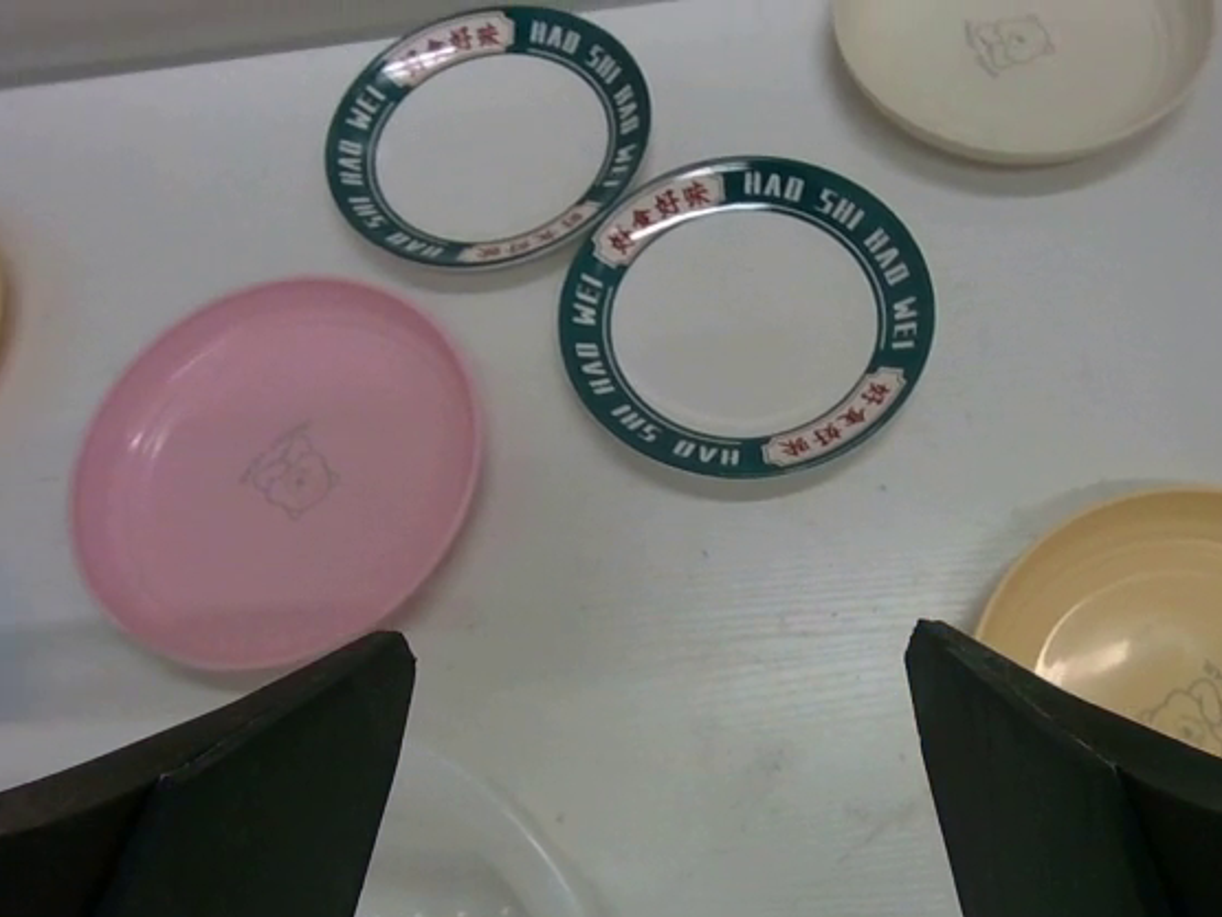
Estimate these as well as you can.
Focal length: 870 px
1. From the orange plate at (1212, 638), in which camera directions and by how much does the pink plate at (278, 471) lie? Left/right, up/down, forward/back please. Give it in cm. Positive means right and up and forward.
(-41.8, 7.4, 6.1)
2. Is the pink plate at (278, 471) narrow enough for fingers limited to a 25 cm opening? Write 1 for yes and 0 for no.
1
